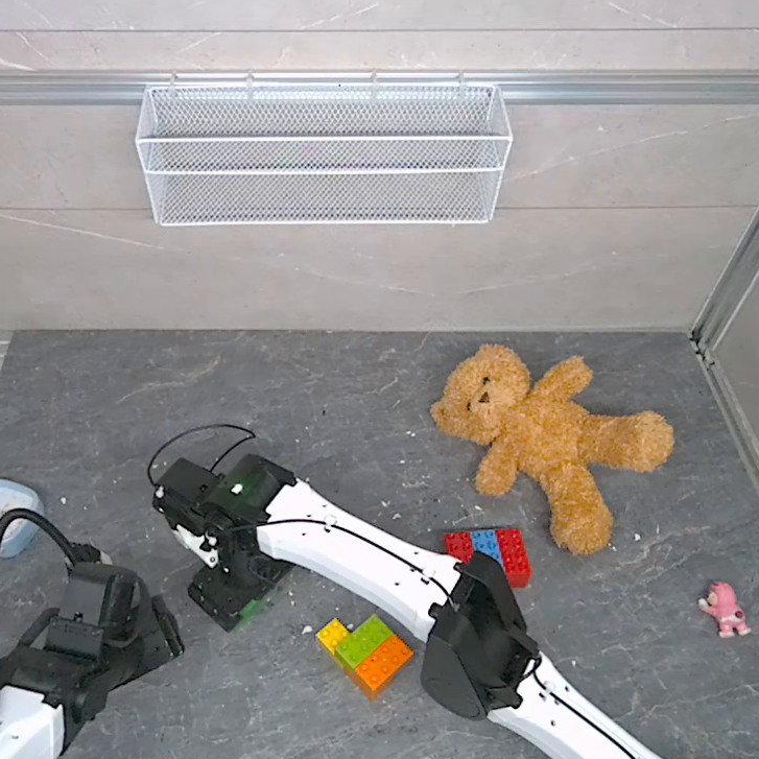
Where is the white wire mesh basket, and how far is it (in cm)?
(427, 163), 90.0 cm
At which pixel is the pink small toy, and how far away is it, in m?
(719, 599), 0.919 m
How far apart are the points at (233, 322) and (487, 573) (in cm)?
73.0
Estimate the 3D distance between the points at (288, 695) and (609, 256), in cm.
78.6
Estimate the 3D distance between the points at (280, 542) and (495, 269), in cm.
66.9
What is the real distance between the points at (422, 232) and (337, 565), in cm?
61.2
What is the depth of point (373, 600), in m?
0.66
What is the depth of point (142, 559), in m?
0.98
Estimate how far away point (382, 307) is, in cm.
122.0
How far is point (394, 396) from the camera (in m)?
1.16
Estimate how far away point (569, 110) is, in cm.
98.0
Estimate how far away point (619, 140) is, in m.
1.01
